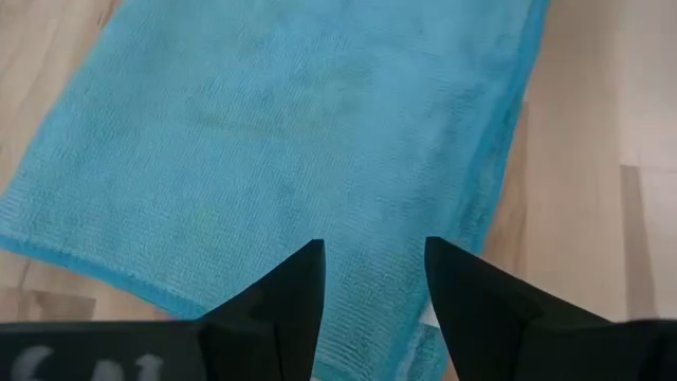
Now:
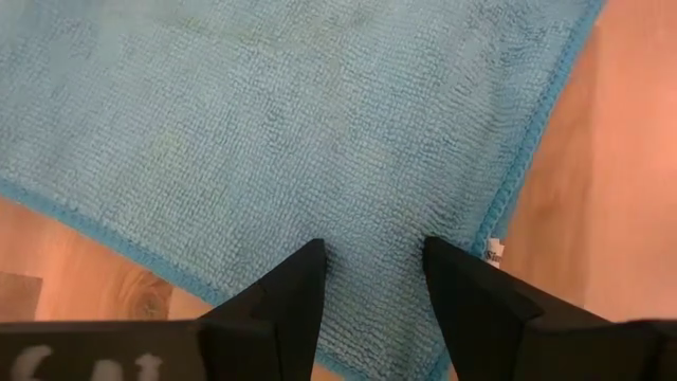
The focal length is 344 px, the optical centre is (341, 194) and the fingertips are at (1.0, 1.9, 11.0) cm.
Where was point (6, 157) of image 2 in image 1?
[76, 238]
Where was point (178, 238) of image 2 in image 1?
[216, 291]
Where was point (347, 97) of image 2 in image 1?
[341, 170]
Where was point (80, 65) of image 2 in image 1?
[127, 160]
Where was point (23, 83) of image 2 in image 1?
[85, 179]
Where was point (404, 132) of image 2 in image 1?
[388, 194]
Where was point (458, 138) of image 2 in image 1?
[429, 196]
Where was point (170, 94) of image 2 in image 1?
[201, 177]
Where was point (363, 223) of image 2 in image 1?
[361, 266]
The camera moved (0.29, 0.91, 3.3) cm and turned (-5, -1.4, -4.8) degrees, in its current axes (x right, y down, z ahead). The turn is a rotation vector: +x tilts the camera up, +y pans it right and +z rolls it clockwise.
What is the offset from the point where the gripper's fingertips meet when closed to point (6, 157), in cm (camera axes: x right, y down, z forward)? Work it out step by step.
In image 1: (76, 238)
Lens distortion: small
With the camera's turn undone = (76, 238) rotated by (5, 1.4, 4.8) degrees = (89, 186)
Shift in x = 89 - 6 = 83 px
Pixels from centre = 89 - 341 = -252 px
Depth = (focal length · move right - pixels from centre · move ahead) / shift = (344 · 0.29 - (-252) · 3.3) / 83 = (99.76 - (-831.6)) / 83 = 931.36 / 83 = 11.2 cm
Right of the camera = (x - centre x) · depth / focal length = (6 - 341) · 11.2 / 344 = -10.9 cm
Down from the camera = (y - centre y) · depth / focal length = (157 - 194) · 11.2 / 344 = -1.2 cm
Offset = (right, down, depth) - fingertips = (-10.9, -1.2, 11.2) - (1.0, 1.9, 11.0) = (-11.9, -3.1, 0.2) cm
Between the fingers? no
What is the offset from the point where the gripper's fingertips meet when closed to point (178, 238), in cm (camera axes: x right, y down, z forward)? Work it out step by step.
In image 1: (216, 291)
Lens distortion: small
With the camera's turn undone = (216, 291) rotated by (5, 1.4, 4.8) degrees = (221, 249)
Shift in x = 221 - 178 = 43 px
Pixels from centre = 221 - 341 = -120 px
Depth = (focal length · move right - pixels from centre · move ahead) / shift = (344 · 0.29 - (-120) · 3.3) / 43 = (99.76 - (-396)) / 43 = 495.76 / 43 = 11.5 cm
Right of the camera = (x - centre x) · depth / focal length = (178 - 341) · 11.5 / 344 = -5.4 cm
Down from the camera = (y - centre y) · depth / focal length = (238 - 194) · 11.5 / 344 = 1.5 cm
Offset = (right, down, depth) - fingertips = (-5.4, 1.5, 11.5) - (1.0, 1.9, 11.0) = (-6.4, -0.4, 0.5) cm
Between the fingers? no
